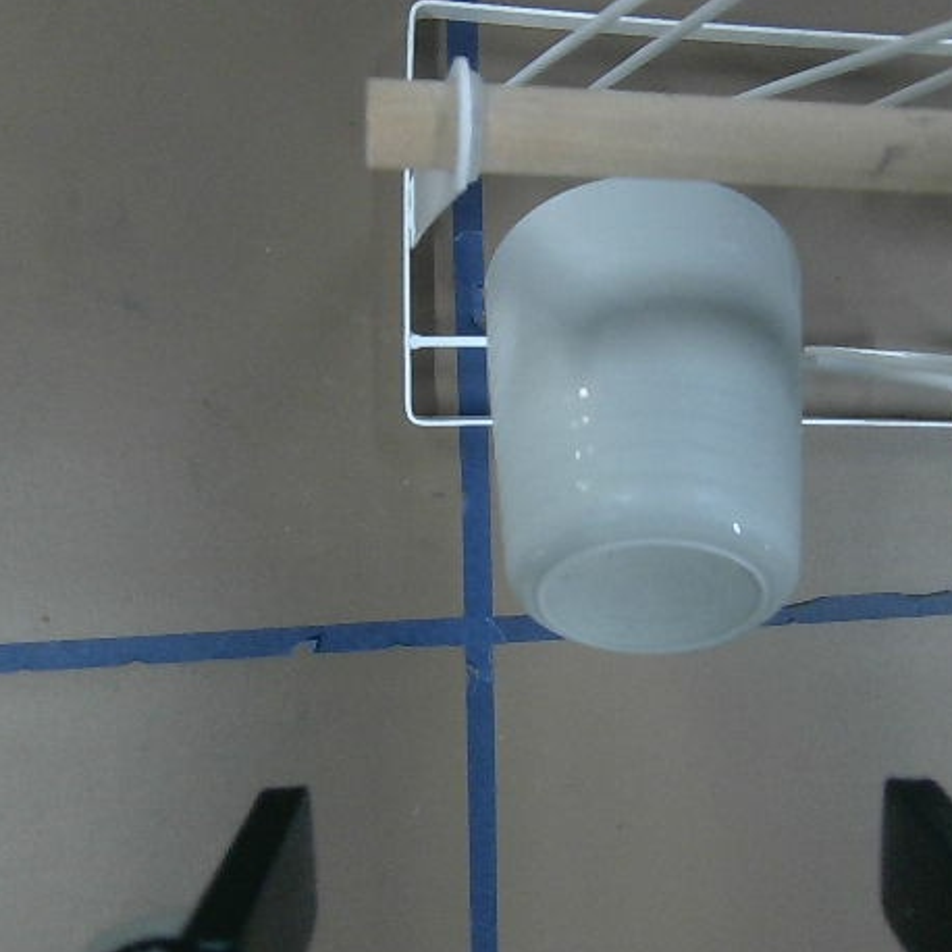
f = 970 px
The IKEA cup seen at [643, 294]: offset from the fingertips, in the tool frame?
right by 0.5 inches; up by 3.4 inches; forward by 1.6 inches
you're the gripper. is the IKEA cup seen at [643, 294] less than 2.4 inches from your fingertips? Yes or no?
no
